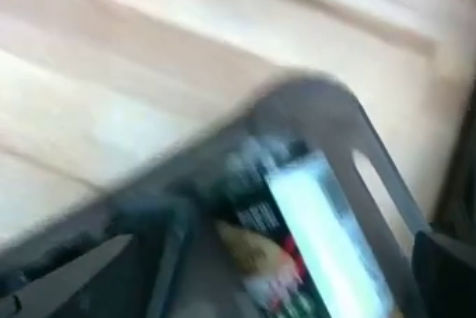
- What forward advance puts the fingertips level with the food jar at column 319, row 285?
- 2.4 inches.
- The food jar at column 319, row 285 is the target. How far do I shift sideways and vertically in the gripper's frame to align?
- Right 0.8 inches, down 1.9 inches.
